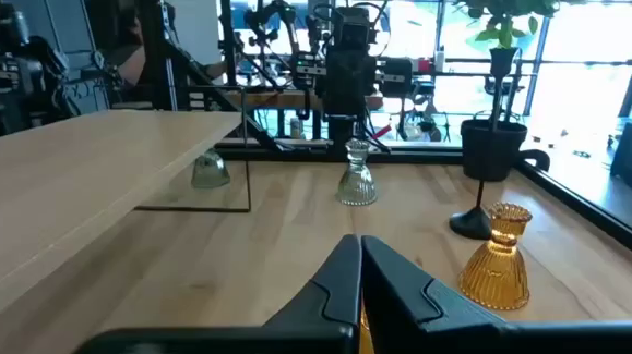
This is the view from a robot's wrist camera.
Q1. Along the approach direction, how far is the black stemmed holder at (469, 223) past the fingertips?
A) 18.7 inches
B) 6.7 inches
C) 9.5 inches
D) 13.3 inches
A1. D) 13.3 inches

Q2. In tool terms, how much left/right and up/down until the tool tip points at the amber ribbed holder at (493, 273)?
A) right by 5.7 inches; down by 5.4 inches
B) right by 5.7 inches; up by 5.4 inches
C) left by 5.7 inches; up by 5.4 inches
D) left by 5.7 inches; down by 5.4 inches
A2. A) right by 5.7 inches; down by 5.4 inches

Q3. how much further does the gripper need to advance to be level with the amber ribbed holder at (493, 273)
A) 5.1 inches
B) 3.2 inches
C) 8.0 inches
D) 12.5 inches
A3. C) 8.0 inches

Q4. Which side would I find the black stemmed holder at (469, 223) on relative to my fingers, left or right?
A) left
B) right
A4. B) right

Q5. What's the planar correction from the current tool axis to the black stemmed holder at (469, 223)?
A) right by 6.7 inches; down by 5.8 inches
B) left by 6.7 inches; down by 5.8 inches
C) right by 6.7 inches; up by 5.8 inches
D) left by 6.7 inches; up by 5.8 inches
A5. A) right by 6.7 inches; down by 5.8 inches

